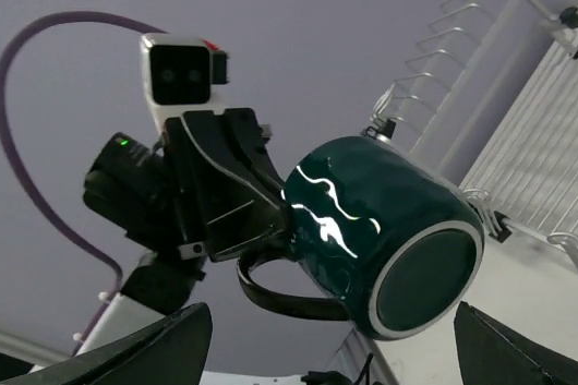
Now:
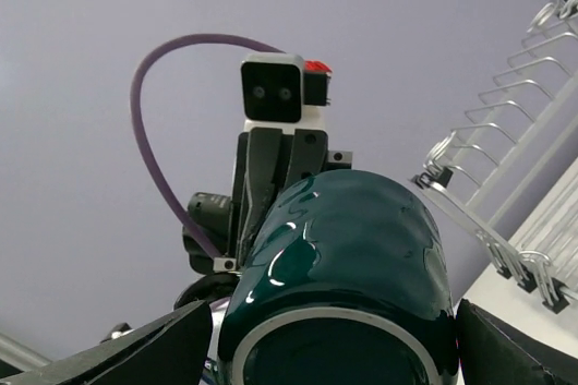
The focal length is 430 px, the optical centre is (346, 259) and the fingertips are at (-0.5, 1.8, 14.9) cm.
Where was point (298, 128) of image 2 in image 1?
[224, 108]
